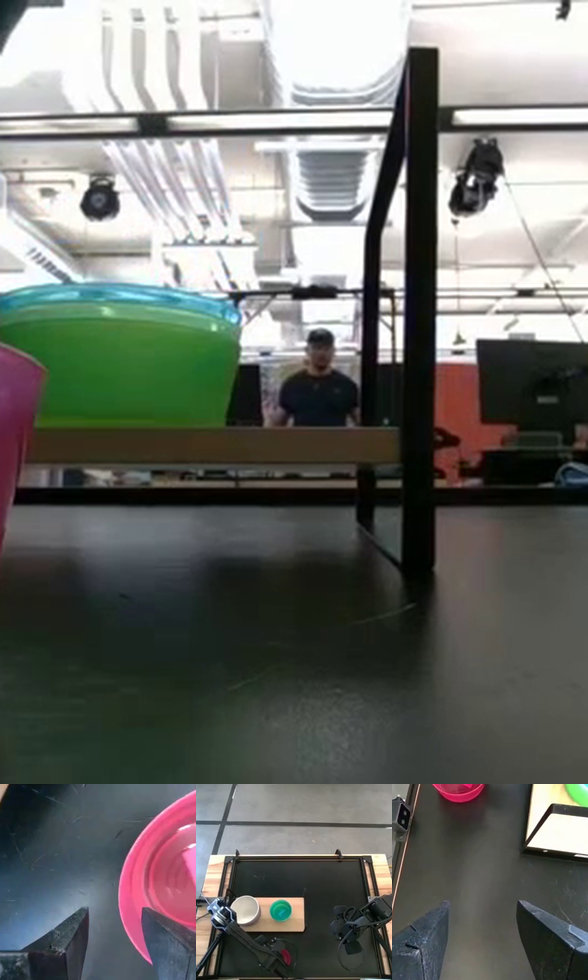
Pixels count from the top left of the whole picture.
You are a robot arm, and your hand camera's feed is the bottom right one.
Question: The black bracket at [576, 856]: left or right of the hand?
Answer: right

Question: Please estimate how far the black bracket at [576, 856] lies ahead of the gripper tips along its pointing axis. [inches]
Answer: 9.0 in

